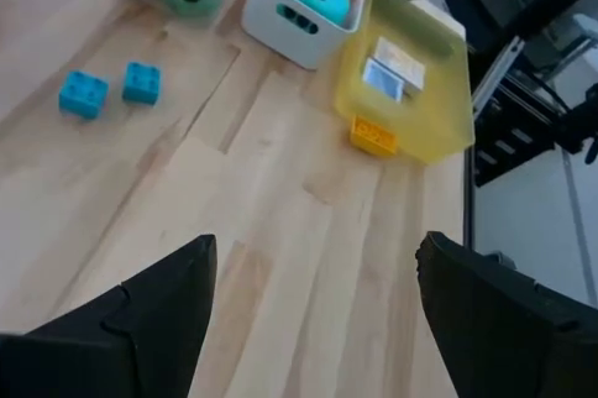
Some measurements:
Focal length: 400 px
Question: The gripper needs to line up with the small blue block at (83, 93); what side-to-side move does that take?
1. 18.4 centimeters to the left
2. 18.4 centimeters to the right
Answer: 1

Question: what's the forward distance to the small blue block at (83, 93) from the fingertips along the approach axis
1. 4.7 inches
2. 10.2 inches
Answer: 2

